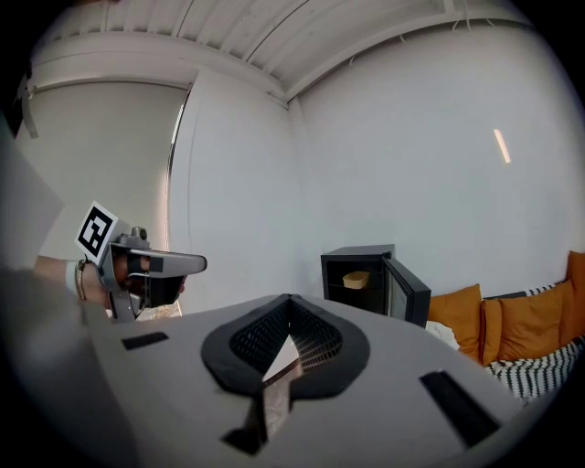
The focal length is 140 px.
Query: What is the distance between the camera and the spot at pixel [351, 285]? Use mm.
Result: 669
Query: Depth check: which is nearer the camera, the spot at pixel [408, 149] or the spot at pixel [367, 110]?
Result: spot at pixel [408, 149]
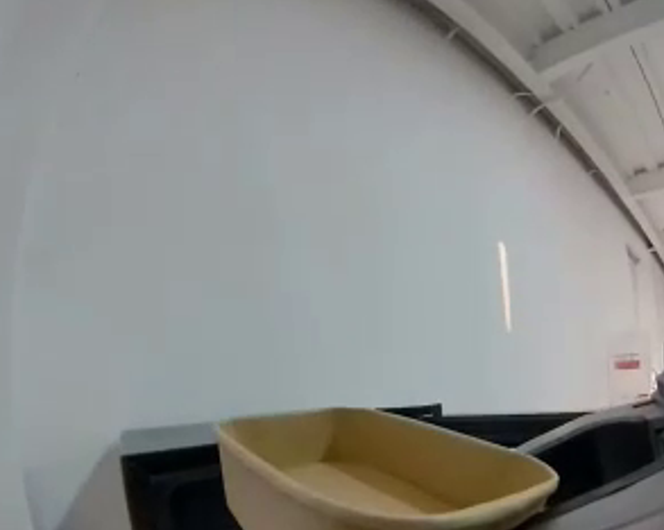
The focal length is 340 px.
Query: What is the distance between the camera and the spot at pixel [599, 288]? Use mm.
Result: 2025
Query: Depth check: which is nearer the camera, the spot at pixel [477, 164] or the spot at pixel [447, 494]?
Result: spot at pixel [447, 494]
